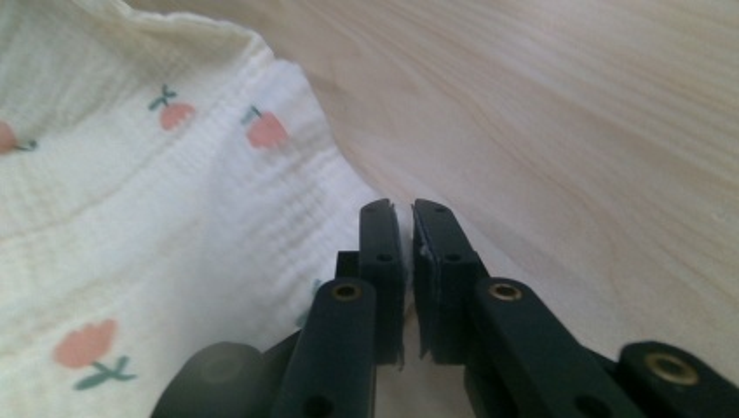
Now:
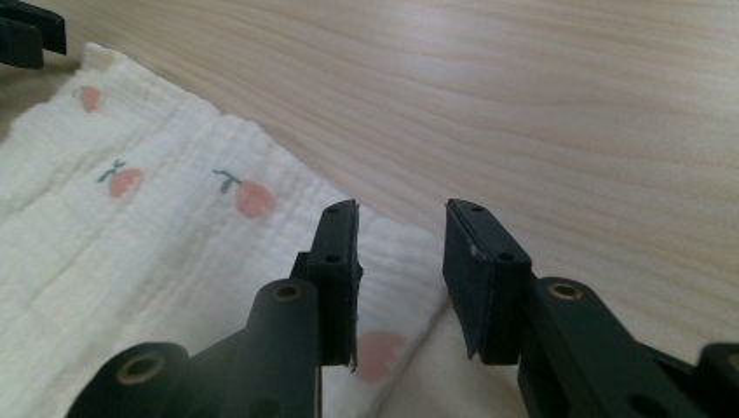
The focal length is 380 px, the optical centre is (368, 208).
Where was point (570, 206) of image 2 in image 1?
out of view
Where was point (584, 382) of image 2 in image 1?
on the gripper
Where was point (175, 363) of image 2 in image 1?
on the gripper
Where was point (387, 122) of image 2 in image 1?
out of view
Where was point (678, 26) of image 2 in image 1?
out of view
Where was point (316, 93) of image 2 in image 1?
[679, 59]
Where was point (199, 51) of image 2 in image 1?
out of view
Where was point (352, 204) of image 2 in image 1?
on the gripper
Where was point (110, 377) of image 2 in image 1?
on the gripper
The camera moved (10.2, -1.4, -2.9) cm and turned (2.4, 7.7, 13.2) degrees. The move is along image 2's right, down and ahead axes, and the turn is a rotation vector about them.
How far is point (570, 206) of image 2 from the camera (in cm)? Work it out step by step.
Same point in image 1: out of view, so can't triangulate
Estimated depth ~ 12.1 cm
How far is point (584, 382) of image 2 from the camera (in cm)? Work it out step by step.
Same point in image 1: it moves with the camera, so can't triangulate
Estimated depth ~ 4.8 cm
